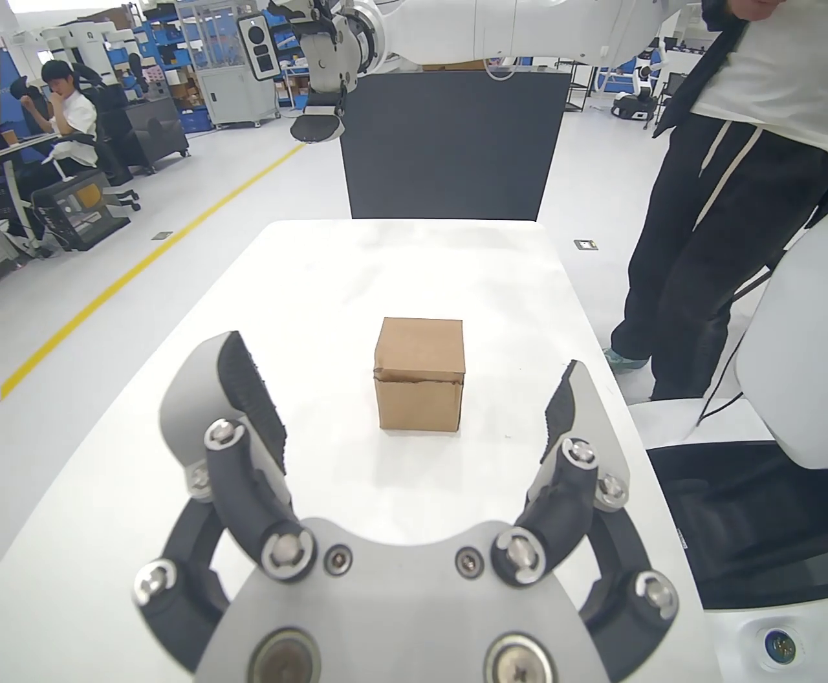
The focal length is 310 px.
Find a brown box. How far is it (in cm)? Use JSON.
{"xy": [418, 356], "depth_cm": 26.5}
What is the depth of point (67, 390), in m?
1.207
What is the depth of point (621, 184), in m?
2.649
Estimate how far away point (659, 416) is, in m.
0.694
